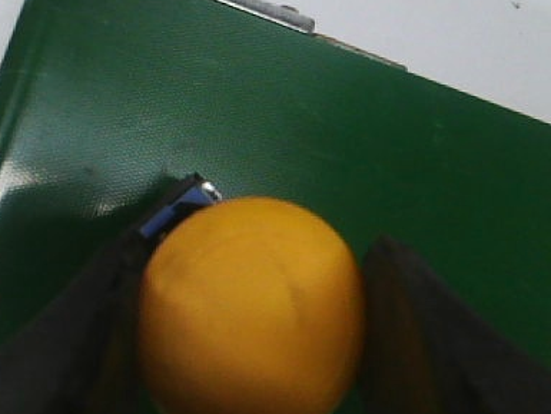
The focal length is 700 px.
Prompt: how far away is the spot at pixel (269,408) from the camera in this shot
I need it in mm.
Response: 115 millimetres

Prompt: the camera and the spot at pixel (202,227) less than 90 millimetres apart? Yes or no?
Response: No

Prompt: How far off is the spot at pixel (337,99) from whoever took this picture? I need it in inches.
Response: 8.1 inches

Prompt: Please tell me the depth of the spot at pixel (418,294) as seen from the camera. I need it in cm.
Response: 10.5 centimetres

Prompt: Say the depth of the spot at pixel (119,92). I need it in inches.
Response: 7.4 inches

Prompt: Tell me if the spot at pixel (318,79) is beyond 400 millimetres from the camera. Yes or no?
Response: No

